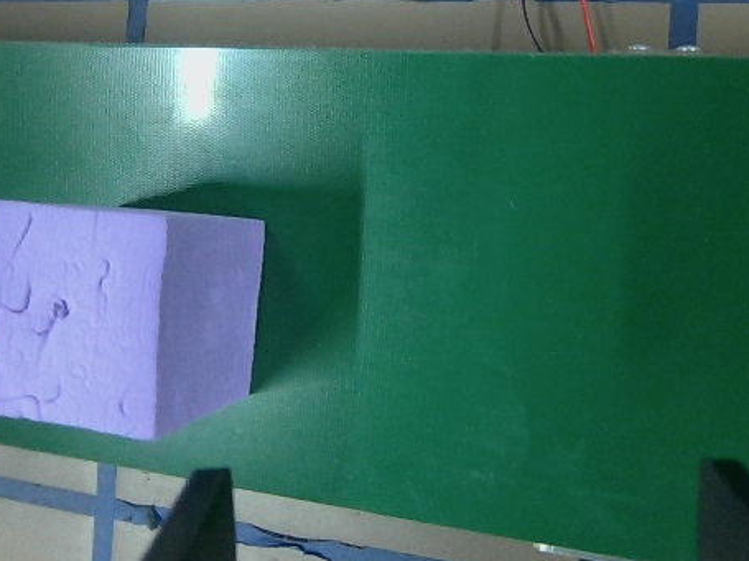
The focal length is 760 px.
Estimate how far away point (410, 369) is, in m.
0.244
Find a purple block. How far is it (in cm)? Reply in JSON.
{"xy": [116, 313], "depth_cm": 20.9}
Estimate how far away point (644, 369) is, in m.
0.227
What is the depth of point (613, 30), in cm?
29.8
